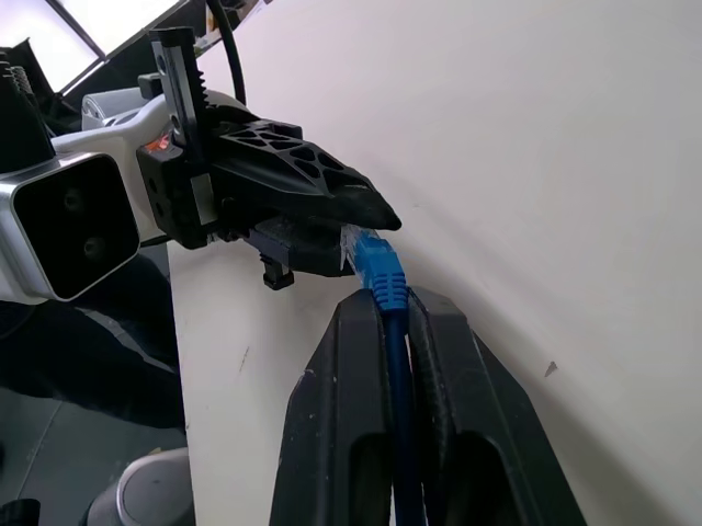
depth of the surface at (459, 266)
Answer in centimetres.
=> I'd say 20.1 centimetres.
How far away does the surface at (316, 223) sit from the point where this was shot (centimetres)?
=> 14.4 centimetres.
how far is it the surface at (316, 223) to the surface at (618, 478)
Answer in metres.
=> It's about 0.121 metres.
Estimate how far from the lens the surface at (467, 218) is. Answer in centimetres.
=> The depth is 21.4 centimetres.
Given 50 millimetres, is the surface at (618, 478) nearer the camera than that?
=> no
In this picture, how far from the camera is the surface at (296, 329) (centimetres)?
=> About 23.1 centimetres from the camera.
